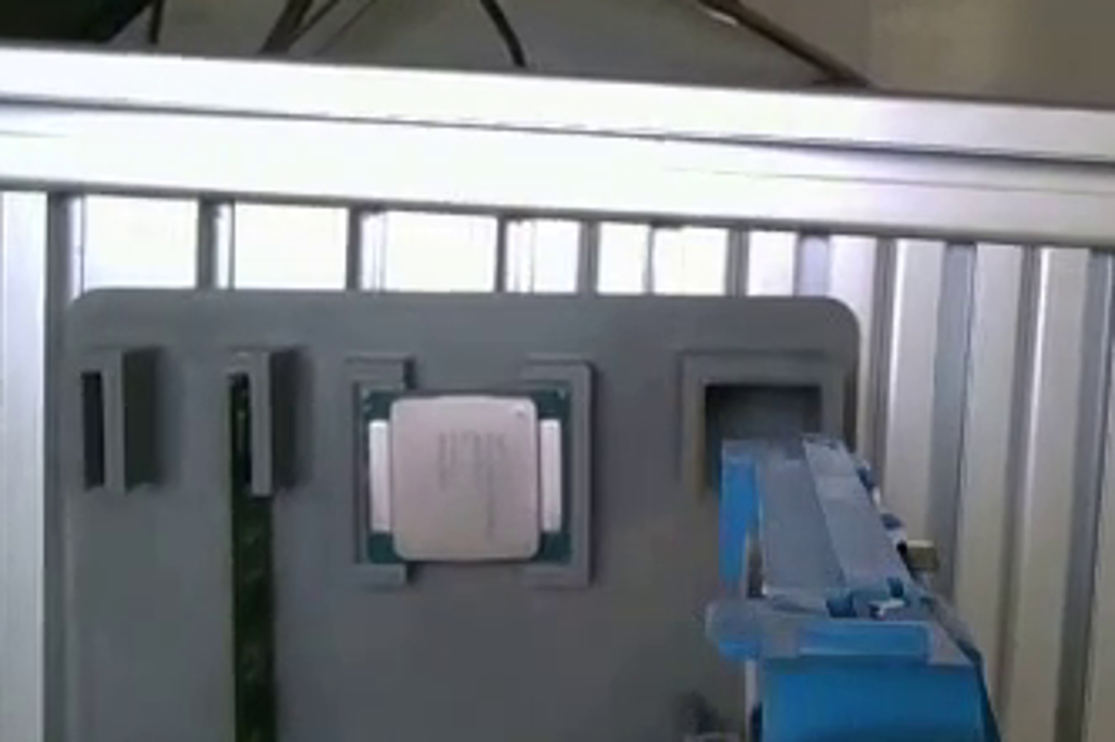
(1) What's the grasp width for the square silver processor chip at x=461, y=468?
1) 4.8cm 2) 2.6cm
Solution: 1) 4.8cm
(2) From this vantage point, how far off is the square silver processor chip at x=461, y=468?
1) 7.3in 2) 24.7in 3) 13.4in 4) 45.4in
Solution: 3) 13.4in
